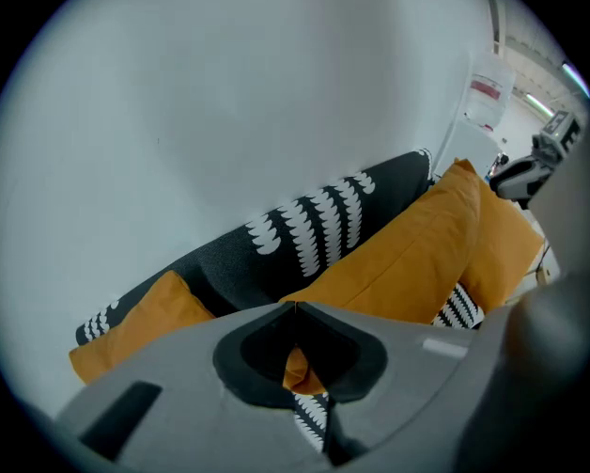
<question>Ranking the spot at pixel (219, 124) and the spot at pixel (399, 146) by distance from the camera, which comes out farther?</question>
<answer>spot at pixel (399, 146)</answer>
<question>Estimate the camera's range to the spot at pixel (244, 132). (Unit: centimeters) No need to be exact. Leave out the unit.</question>
<answer>15</answer>
<question>please estimate depth for the spot at pixel (403, 119)
(Unit: centimeters) No need to be exact. Leave out the unit.</question>
<answer>26</answer>
